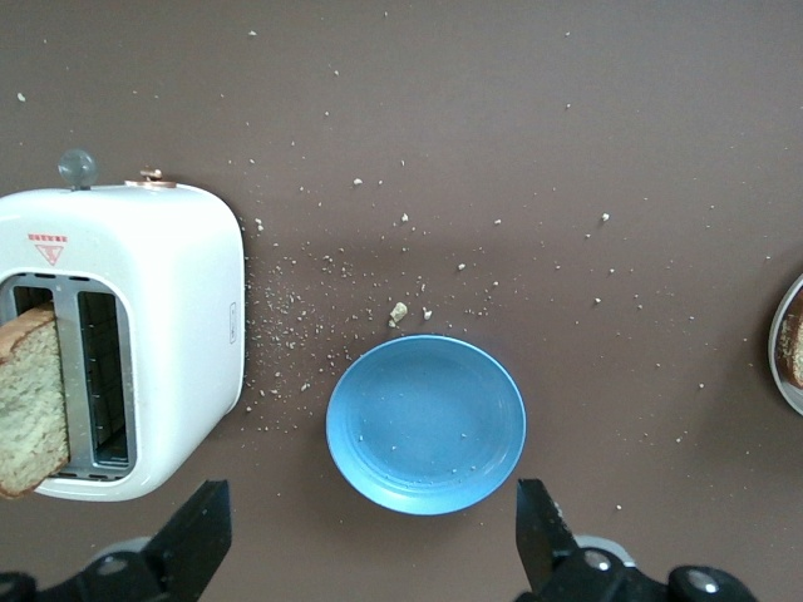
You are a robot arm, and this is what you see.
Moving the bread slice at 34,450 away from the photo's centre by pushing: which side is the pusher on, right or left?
right
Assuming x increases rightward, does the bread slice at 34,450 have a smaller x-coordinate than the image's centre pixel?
yes
